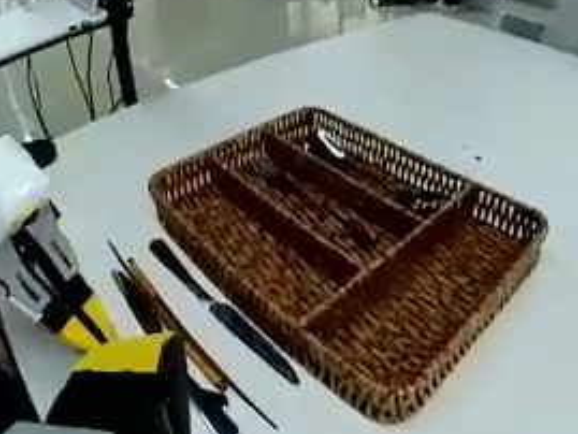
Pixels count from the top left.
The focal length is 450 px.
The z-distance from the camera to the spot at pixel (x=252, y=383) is 352 mm.
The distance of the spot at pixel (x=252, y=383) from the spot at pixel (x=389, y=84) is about 587 mm.
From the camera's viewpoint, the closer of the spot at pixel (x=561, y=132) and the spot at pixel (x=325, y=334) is the spot at pixel (x=325, y=334).
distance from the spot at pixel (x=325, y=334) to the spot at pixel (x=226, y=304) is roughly 101 mm
